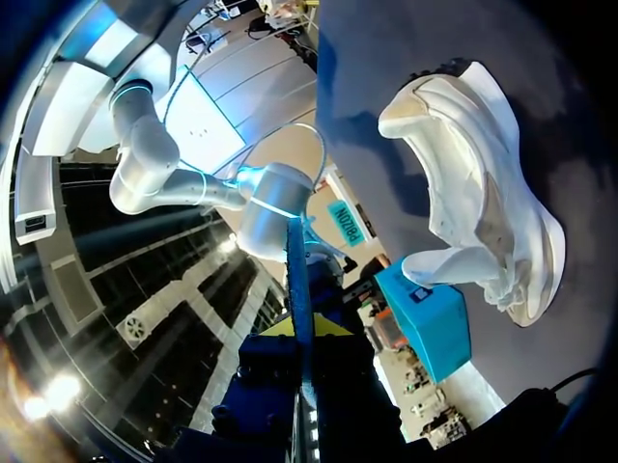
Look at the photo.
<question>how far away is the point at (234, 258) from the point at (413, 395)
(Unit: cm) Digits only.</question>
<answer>777.5</answer>
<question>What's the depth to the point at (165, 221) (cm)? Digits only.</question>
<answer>426.6</answer>
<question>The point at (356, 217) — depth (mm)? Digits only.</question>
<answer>1746</answer>
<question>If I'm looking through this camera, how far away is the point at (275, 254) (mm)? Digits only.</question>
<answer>378</answer>
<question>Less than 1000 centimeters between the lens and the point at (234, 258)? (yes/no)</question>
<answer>yes</answer>
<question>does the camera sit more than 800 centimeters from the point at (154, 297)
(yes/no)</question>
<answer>no</answer>
